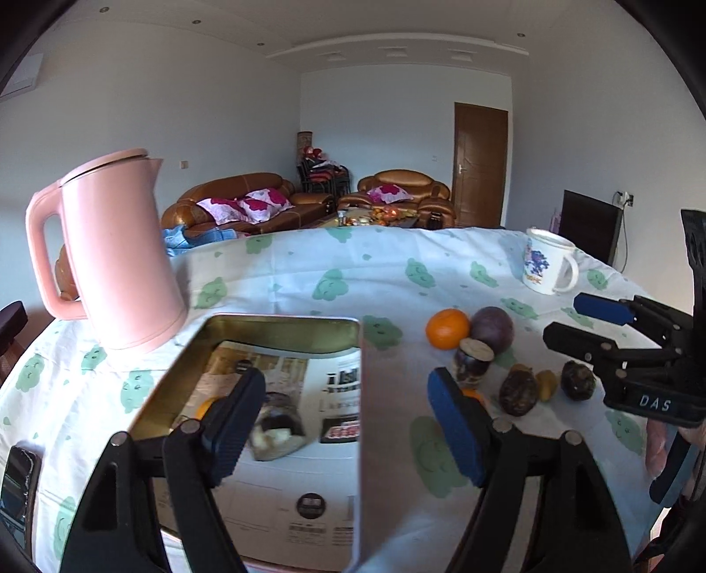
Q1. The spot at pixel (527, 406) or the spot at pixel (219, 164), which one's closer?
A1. The spot at pixel (527, 406)

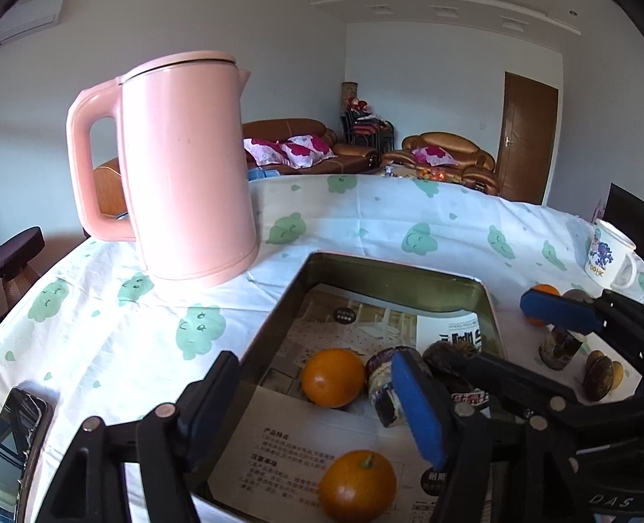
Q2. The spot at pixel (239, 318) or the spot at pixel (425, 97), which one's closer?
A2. The spot at pixel (239, 318)

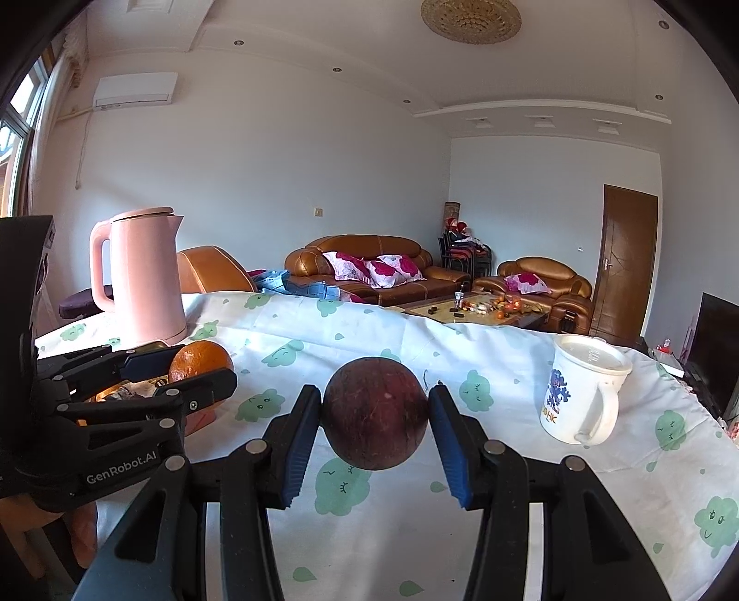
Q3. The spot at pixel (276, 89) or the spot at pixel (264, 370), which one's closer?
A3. The spot at pixel (264, 370)

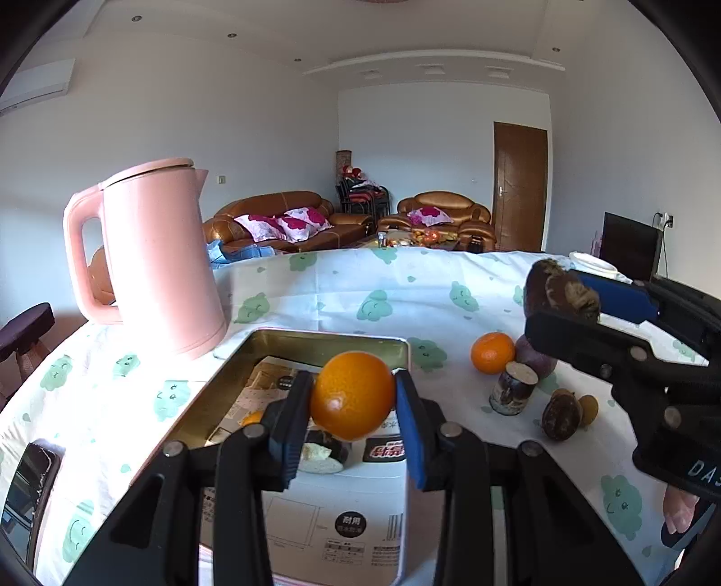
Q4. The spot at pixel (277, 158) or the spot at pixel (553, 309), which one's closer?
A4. The spot at pixel (553, 309)

